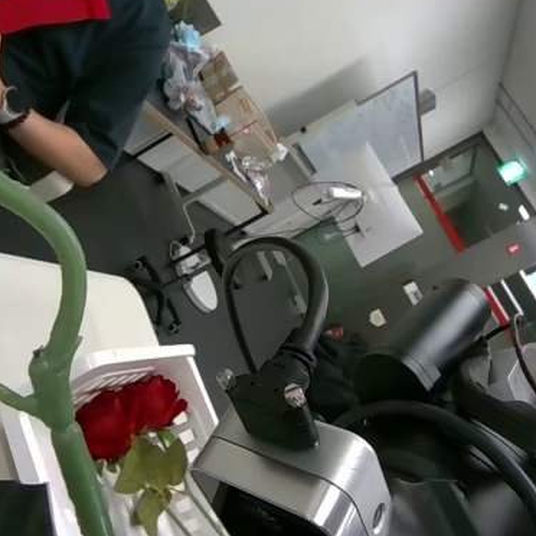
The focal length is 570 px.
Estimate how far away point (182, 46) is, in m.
2.120
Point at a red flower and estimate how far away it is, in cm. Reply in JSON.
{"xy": [108, 424], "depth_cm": 60.7}
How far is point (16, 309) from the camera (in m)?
0.668
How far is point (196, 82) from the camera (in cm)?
239.3
